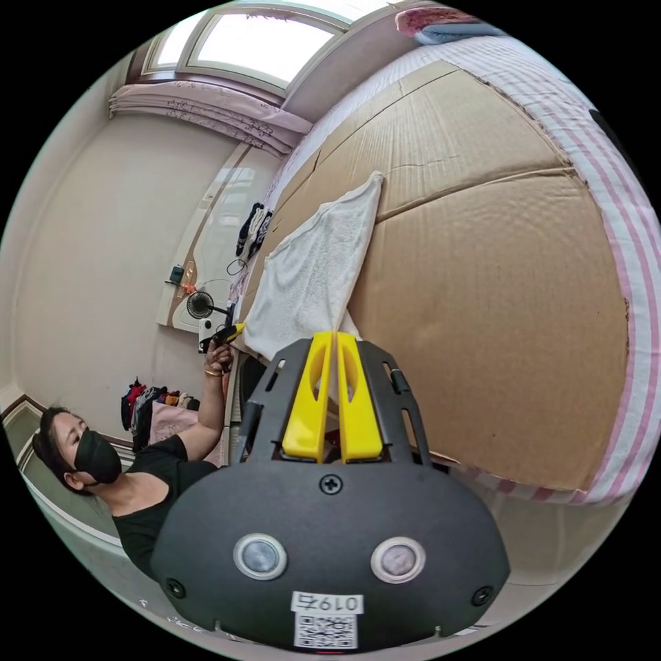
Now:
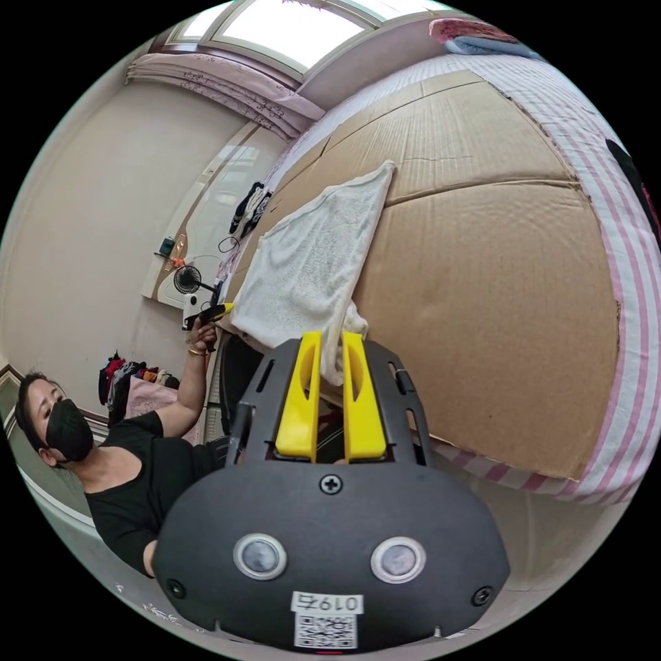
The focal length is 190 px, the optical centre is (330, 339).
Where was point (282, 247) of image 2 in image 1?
[286, 268]
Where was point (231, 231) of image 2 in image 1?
[238, 254]
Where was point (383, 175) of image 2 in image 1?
[372, 188]
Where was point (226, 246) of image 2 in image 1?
[234, 268]
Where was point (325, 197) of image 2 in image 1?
[320, 216]
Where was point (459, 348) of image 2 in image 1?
[460, 368]
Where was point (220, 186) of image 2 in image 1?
[222, 208]
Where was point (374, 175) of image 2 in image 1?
[363, 189]
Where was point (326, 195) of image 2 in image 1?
[321, 213]
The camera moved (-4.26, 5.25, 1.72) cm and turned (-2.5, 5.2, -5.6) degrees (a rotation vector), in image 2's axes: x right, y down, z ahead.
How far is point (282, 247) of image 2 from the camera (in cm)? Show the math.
In image 1: (286, 268)
Lens distortion: too large to triangulate
Depth ≈ 123.1 cm
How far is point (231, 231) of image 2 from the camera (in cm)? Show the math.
In image 1: (238, 254)
Lens distortion: too large to triangulate
Depth ≈ 311.1 cm
